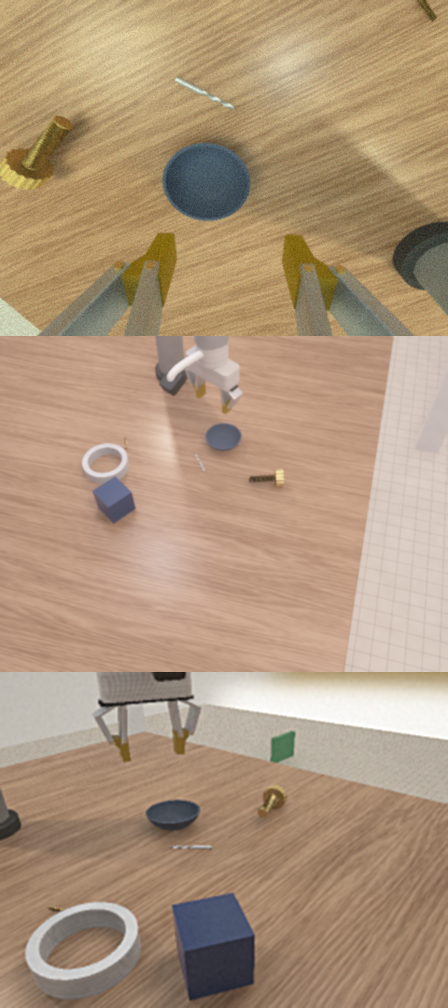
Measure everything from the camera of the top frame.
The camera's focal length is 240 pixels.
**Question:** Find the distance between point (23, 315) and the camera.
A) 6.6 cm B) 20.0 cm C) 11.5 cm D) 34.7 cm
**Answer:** D) 34.7 cm

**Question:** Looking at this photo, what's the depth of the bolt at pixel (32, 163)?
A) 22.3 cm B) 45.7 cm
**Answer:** A) 22.3 cm

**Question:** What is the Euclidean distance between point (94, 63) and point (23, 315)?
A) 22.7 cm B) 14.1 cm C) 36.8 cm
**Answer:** C) 36.8 cm

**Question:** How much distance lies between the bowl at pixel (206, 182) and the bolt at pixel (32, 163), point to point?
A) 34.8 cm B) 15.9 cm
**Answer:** B) 15.9 cm

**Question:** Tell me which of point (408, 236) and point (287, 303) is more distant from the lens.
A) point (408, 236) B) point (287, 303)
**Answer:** B) point (287, 303)

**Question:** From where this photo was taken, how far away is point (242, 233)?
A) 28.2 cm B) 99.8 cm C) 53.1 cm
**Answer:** A) 28.2 cm

